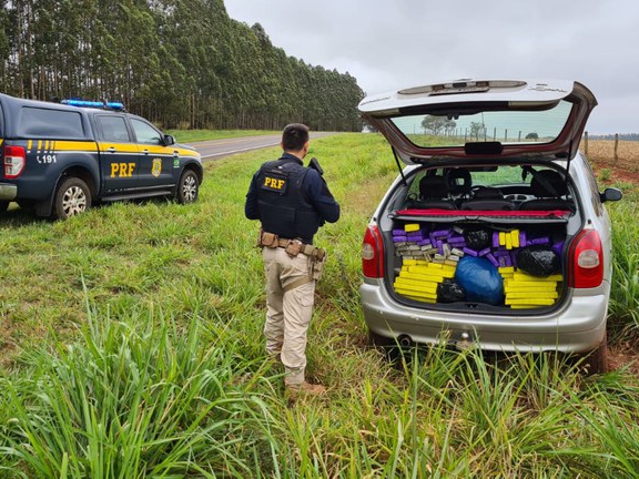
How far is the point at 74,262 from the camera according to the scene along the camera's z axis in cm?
513

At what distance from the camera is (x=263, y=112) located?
60298 mm

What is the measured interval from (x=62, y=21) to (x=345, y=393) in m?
35.4

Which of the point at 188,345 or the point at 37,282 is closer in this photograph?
the point at 188,345

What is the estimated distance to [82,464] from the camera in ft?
5.75

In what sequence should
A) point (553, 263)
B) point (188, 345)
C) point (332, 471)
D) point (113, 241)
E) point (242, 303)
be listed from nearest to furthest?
point (332, 471) → point (188, 345) → point (553, 263) → point (242, 303) → point (113, 241)

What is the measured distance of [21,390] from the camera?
7.69 ft

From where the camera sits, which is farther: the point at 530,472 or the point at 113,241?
the point at 113,241

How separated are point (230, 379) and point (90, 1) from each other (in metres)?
35.6

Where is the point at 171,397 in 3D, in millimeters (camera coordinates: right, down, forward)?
(-622, 663, 2062)

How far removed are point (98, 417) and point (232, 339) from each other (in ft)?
3.78

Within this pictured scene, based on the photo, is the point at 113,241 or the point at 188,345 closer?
the point at 188,345

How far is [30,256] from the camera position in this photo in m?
5.21

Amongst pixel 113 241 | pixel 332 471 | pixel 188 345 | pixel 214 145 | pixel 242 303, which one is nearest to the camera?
pixel 332 471

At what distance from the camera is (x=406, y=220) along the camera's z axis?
3.29m

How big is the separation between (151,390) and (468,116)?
99.5 inches

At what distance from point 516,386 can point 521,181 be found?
8.00 ft

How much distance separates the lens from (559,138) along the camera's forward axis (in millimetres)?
3345

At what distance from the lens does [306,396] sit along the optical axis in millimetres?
2619

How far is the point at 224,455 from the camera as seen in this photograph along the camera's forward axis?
6.50ft

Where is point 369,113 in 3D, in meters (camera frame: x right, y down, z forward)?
(0.32, -0.81, 3.16)

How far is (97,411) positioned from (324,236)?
468 centimetres

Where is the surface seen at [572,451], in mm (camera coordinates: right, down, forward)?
(1005, 842, 1959)
